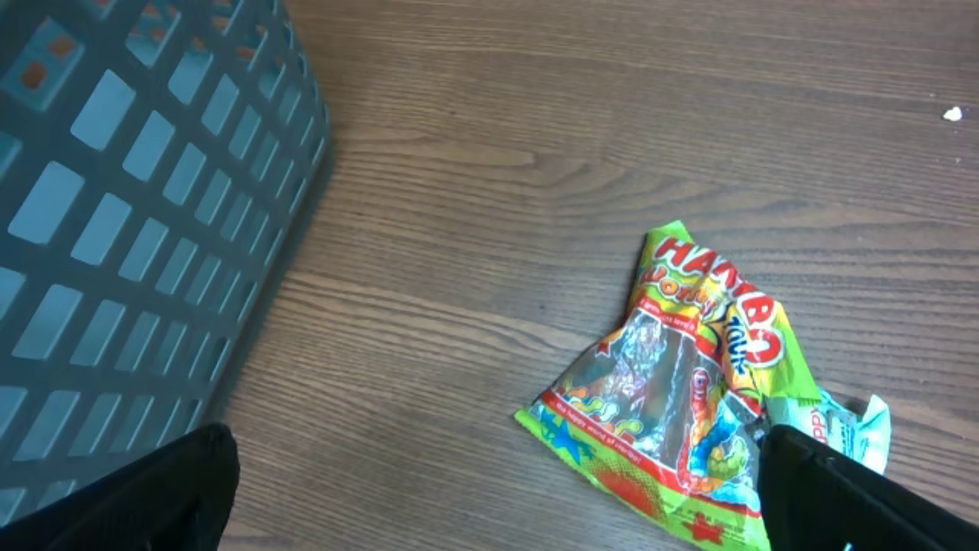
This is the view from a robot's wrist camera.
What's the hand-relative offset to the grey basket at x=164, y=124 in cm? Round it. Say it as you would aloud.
thirteen centimetres left, four centimetres up, thirteen centimetres forward
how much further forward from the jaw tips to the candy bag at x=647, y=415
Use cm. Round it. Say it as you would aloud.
fourteen centimetres
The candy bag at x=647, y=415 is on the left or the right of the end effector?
right
